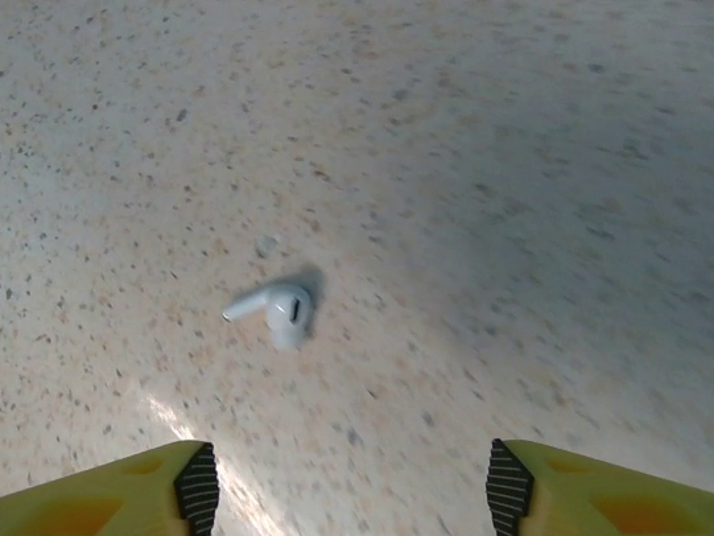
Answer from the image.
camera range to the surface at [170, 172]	19.8 centimeters
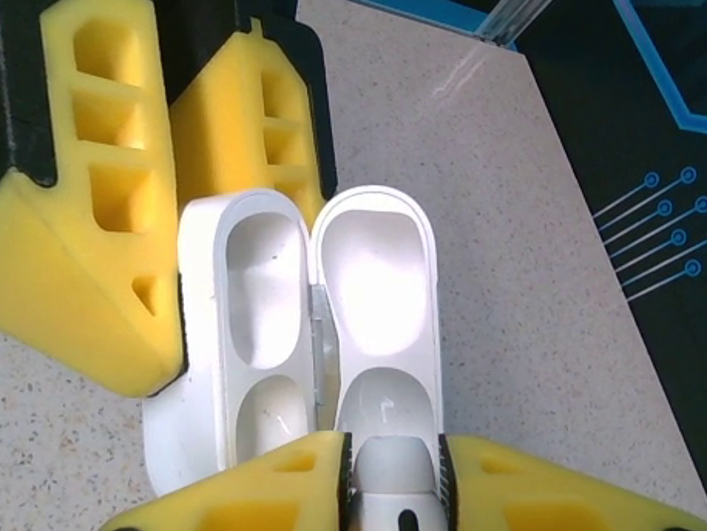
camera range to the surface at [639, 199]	67.2 centimeters
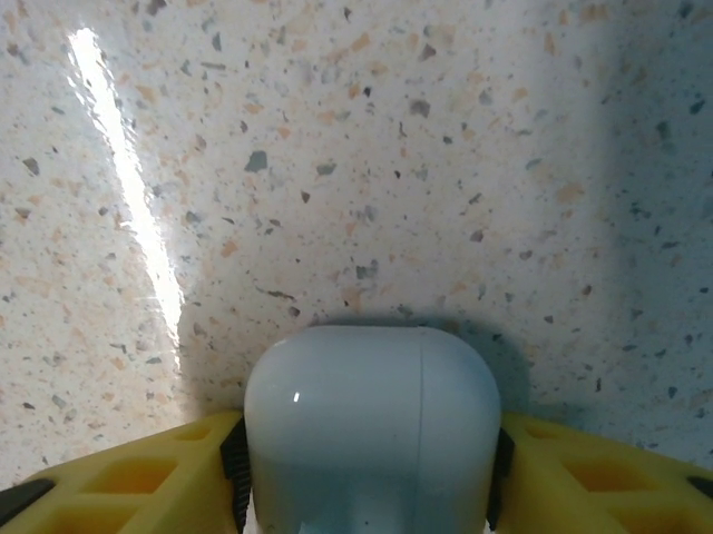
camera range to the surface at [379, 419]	6.8 centimeters
